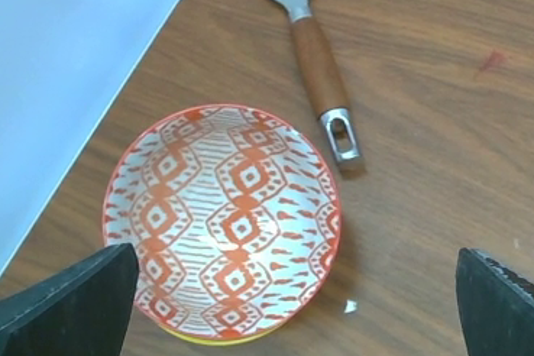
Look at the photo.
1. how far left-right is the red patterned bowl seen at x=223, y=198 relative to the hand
4.9 cm to the left
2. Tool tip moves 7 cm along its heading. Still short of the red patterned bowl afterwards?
Yep
